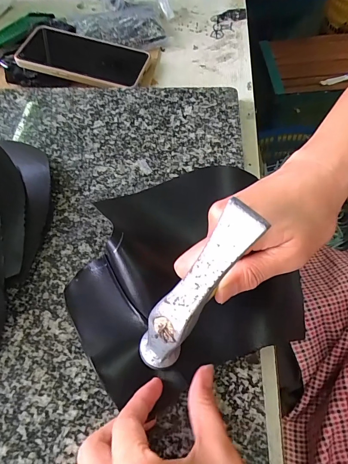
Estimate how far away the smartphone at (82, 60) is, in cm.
40.2
